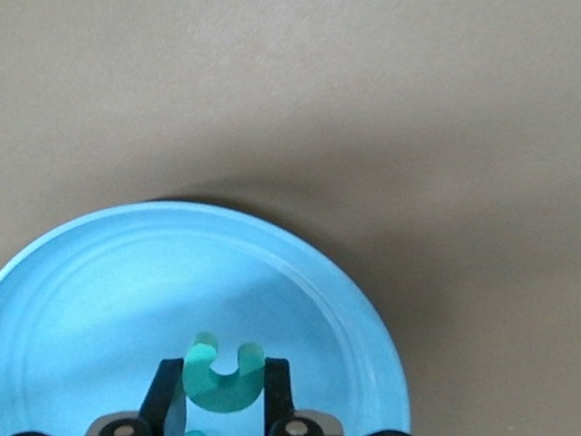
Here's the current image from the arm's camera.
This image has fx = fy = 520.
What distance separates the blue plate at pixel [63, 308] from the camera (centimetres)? Somewhere near 22.5 cm.
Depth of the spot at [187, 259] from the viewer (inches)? Looks like 8.7 in.
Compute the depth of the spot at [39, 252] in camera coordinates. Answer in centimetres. It's roughly 20.5 cm from the lens.
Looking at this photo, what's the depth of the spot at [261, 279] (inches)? That's 8.9 in.
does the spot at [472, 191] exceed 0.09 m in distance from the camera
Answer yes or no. yes
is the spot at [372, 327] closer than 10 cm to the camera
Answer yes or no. no
